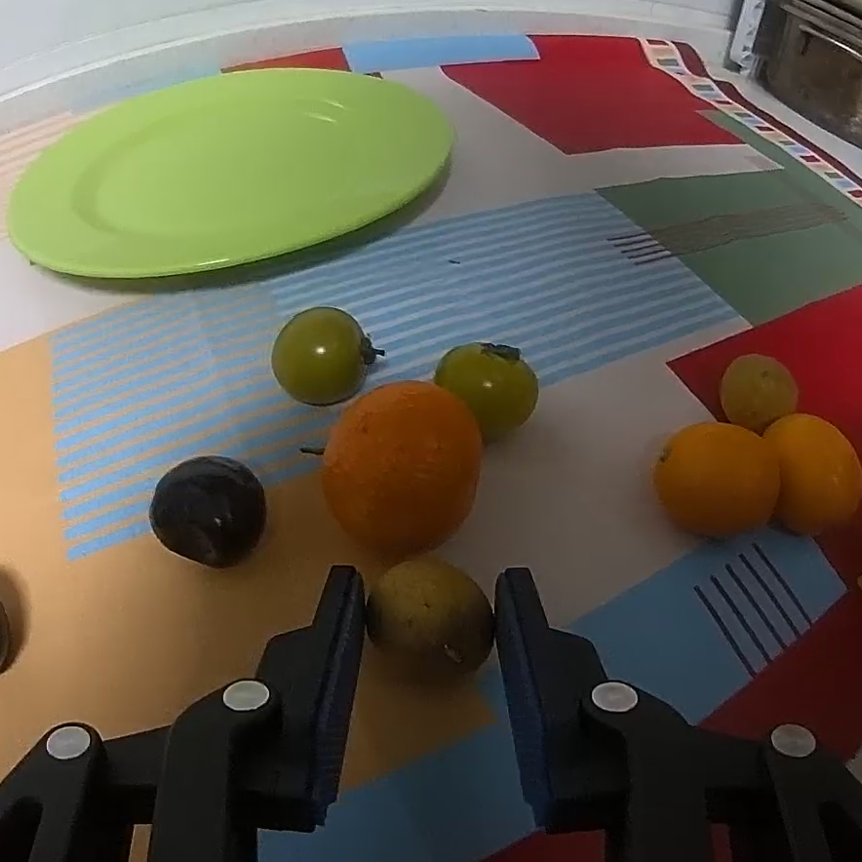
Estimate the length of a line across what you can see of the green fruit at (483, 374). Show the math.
Physical size ≈ 2.7 cm
Edge pixels: (458, 346), (525, 421)
Size in the image = √((525 − 458)² + (421 − 346)²) = 101 px
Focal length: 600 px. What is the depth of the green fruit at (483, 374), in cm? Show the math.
Distance from the camera = focal length × physical size ÷ size in the image = 600 × 2.7 ÷ 101 = 16.0 cm
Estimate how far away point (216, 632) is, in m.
0.131
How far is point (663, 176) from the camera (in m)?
0.295
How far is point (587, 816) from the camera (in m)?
0.062
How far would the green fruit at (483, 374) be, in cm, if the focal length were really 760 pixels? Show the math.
Distance from the camera = focal length × physical size ÷ size in the image = 760 × 2.7 ÷ 101 = 20.3 cm
